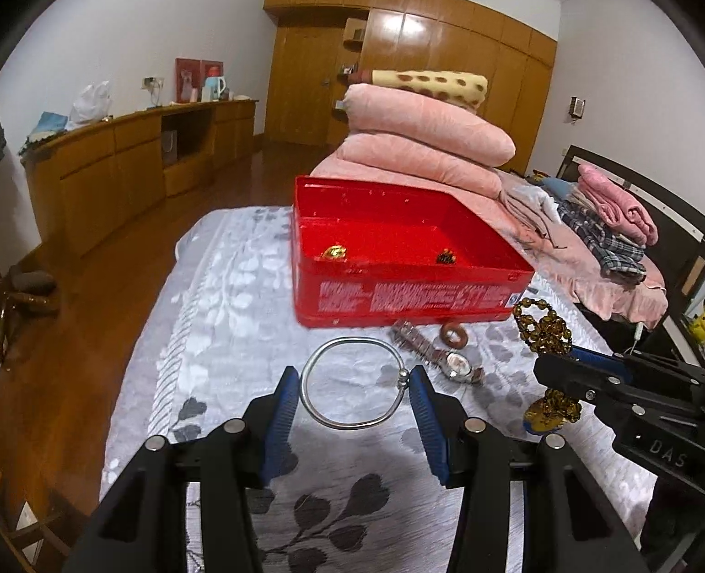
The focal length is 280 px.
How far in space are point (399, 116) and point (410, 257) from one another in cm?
71.4

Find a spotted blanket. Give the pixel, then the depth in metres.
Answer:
(427, 86), 0.795 metres

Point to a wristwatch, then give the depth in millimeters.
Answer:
(450, 361), 221 millimeters

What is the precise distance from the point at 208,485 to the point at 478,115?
3.657 metres

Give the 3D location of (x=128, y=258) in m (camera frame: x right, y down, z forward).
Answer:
(-1.060, -0.148, 1.014)

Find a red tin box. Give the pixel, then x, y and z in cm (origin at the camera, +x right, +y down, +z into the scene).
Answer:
(400, 304), at (4.0, 1.5, 23.7)

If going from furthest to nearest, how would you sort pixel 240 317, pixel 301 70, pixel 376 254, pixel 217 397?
pixel 301 70 > pixel 376 254 > pixel 240 317 > pixel 217 397

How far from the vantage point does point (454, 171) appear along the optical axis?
91.0cm

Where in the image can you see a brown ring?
[454, 334]

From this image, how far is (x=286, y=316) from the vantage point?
0.242 m

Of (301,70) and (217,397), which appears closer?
(217,397)

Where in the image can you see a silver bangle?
(354, 381)

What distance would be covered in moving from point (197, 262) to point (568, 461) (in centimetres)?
33.9

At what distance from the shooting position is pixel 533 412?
0.423 ft

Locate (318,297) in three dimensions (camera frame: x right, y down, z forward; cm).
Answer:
(-2.6, 0.8, 21.6)

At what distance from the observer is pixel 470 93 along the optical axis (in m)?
0.798

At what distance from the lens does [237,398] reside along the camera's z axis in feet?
0.555

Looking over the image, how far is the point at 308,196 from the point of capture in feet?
1.262

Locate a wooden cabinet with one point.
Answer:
(125, 170)

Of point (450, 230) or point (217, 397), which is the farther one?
point (450, 230)

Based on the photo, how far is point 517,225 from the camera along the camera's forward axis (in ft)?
2.682

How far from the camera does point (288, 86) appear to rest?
10.008 feet

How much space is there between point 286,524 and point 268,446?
0.094 meters
